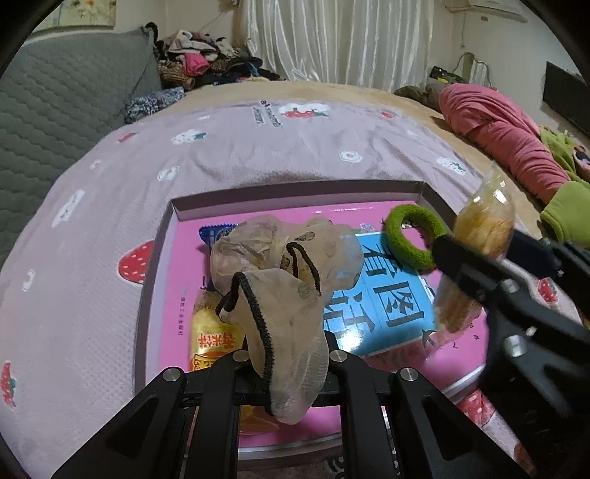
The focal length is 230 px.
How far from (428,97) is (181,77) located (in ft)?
5.068

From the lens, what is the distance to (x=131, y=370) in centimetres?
12.3

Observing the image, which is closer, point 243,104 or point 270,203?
point 270,203

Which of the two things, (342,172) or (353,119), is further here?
(353,119)

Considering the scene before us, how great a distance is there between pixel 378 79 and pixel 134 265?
284.0cm

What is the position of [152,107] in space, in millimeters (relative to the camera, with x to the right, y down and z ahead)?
(-589, -615, 688)

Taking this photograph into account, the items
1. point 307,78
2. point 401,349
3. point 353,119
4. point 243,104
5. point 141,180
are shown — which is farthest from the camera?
point 307,78

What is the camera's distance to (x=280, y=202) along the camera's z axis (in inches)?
9.29

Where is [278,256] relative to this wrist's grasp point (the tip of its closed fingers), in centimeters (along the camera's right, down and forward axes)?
(-0.5, -3.3, -3.8)

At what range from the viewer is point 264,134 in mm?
370

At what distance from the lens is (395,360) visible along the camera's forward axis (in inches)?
5.53

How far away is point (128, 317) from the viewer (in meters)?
0.151

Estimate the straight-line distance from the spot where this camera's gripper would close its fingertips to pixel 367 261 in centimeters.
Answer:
10.1

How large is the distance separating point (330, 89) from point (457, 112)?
61.1 cm

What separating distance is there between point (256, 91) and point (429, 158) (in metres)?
0.790

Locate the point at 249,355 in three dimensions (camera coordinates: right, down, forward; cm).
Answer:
(-1.5, 3.8, 7.6)

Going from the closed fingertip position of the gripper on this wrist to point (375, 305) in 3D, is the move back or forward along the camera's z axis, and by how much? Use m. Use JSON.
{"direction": "forward", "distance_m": 0.040}

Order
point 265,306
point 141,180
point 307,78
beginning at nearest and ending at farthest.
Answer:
point 265,306 → point 141,180 → point 307,78

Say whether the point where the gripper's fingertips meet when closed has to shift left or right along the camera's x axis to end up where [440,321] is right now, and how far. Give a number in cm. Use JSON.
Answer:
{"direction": "right", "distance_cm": 8.9}

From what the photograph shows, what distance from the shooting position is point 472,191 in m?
0.290

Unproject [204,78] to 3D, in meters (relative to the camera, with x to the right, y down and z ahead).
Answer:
(-0.568, -1.138, 1.083)

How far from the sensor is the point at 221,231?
0.605 feet

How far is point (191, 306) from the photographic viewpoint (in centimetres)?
16.6

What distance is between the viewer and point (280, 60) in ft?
5.087

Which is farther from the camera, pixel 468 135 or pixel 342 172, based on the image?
pixel 468 135

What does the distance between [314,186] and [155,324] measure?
7.85 inches

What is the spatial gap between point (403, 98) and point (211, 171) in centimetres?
142.8
